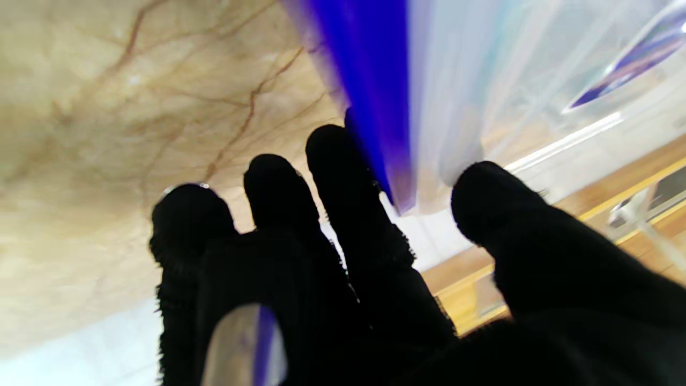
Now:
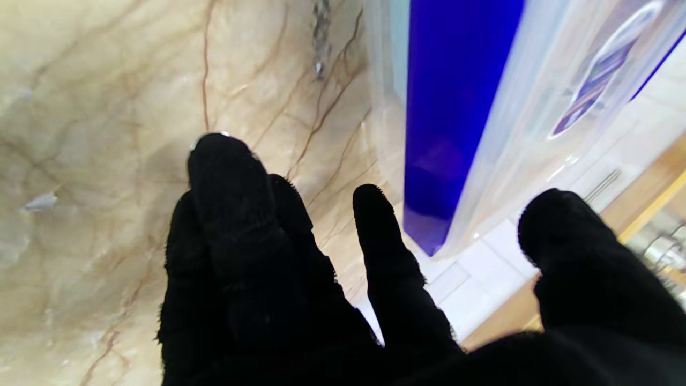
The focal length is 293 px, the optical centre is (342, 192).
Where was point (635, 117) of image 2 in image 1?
[578, 150]
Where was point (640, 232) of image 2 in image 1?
hidden
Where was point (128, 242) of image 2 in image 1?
[21, 99]
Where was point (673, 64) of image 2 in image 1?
[626, 115]
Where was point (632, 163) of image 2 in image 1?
[560, 188]
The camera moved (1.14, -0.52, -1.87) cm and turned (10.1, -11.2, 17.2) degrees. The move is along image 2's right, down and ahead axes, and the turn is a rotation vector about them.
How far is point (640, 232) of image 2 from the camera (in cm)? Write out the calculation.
In image 1: hidden, so can't triangulate
Estimated depth ~ 36.2 cm
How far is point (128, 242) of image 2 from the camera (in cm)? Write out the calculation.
In image 1: (21, 99)
Lens distortion: too large to triangulate
Estimated depth ~ 12.8 cm
